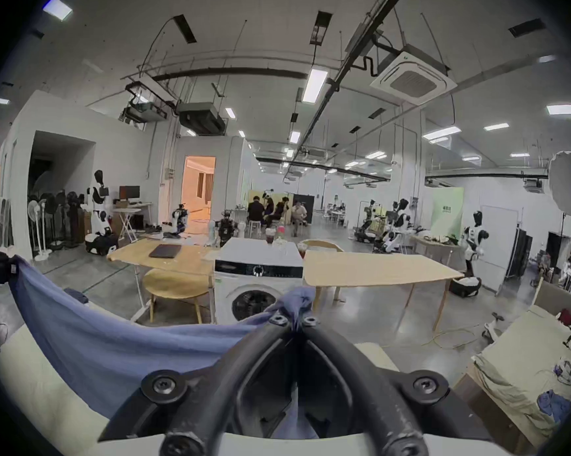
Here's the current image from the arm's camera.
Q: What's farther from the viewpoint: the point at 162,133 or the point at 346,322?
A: the point at 162,133
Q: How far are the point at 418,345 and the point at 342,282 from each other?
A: 4.1 ft
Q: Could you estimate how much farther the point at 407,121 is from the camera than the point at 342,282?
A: 12.1 ft
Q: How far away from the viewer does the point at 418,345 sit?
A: 4.4 ft
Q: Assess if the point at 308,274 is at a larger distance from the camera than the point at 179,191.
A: no
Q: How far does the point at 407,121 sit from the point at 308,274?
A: 22.2 ft
